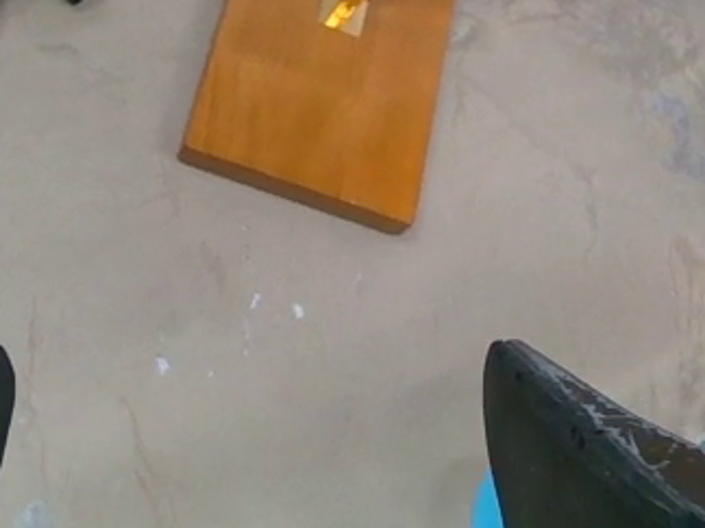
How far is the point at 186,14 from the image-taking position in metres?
0.47

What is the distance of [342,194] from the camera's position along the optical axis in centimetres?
45.5

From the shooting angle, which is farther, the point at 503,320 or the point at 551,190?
the point at 551,190

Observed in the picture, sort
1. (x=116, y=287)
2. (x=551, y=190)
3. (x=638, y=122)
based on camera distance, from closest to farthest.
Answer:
(x=116, y=287) < (x=551, y=190) < (x=638, y=122)

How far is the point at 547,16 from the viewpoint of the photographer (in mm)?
566

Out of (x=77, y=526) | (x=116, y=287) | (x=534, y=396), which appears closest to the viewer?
(x=534, y=396)

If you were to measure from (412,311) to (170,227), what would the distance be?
0.419 feet

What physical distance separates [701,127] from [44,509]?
0.44 m

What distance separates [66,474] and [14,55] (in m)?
0.20

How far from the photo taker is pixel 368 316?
465 millimetres

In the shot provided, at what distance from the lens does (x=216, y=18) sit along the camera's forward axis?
479 millimetres

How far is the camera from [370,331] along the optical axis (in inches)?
18.24

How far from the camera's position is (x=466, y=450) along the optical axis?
18.29 inches

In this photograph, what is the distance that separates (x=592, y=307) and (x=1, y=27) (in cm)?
33.9

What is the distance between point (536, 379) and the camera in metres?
0.12

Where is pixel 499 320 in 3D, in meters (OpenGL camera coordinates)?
(0.075, -0.029, -0.493)

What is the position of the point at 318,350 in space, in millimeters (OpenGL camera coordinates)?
(-17, -41, -450)

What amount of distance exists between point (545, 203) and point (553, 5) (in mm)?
133

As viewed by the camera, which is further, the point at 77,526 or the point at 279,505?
the point at 279,505

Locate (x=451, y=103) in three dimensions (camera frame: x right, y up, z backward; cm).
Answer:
(5.4, 9.0, -52.1)

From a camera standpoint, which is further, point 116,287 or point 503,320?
point 503,320

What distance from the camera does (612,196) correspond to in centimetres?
54.4

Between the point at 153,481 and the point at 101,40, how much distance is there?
0.21 m
